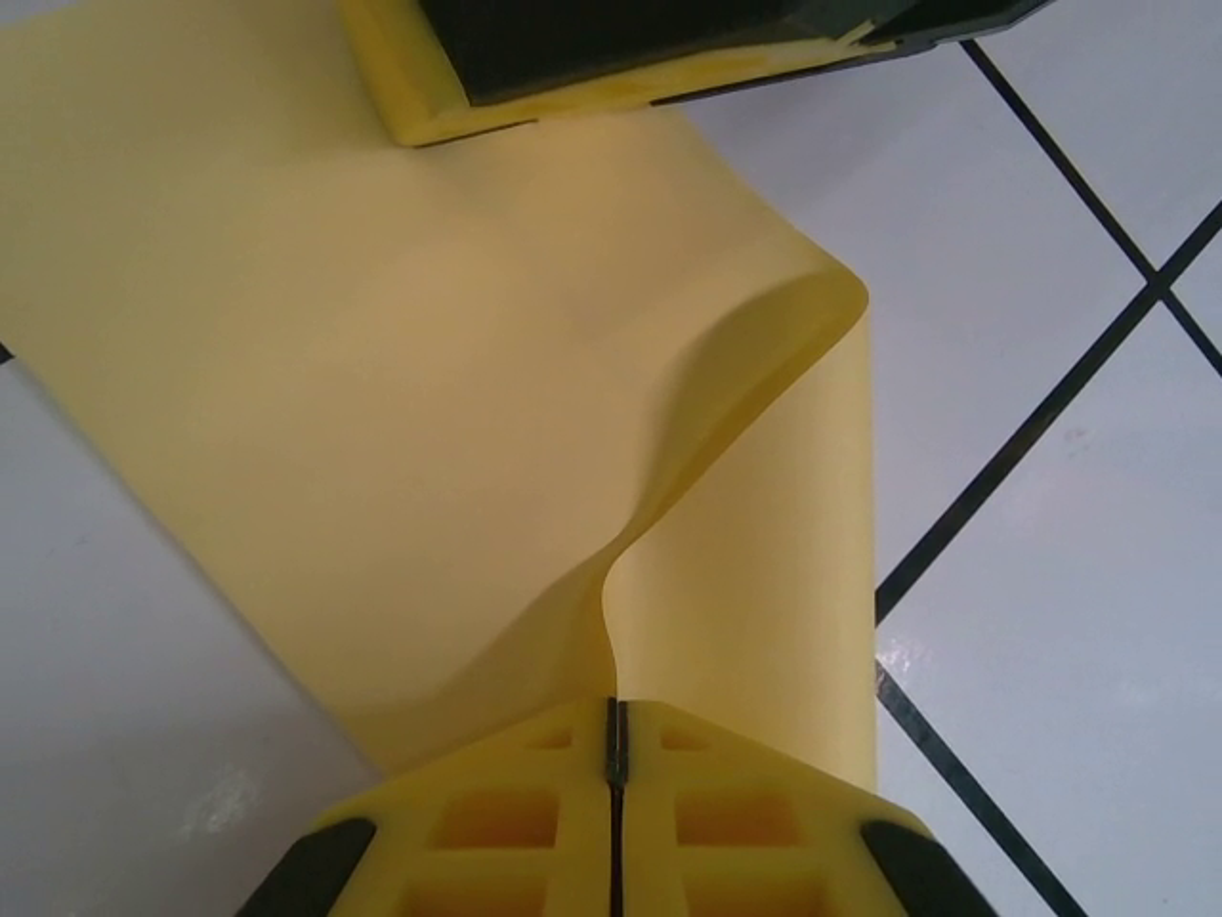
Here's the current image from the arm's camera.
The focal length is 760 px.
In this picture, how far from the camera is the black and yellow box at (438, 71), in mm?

74 mm

